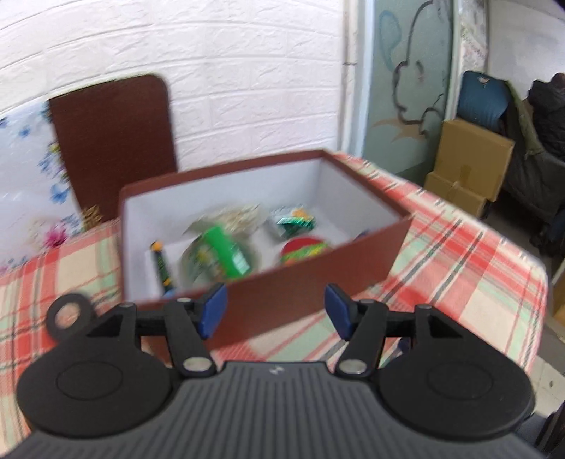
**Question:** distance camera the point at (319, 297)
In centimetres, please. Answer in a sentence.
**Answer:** From the viewpoint of this photo, the point at (319, 297) is 25.2 cm away.

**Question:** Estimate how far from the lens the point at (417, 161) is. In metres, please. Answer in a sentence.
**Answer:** The distance from the camera to the point at (417, 161) is 1.135 m.

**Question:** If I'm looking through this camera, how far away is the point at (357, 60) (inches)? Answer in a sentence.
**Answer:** The camera sees the point at (357, 60) at a depth of 23.8 in.

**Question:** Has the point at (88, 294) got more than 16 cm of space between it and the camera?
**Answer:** yes

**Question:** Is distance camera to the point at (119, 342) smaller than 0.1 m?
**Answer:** yes

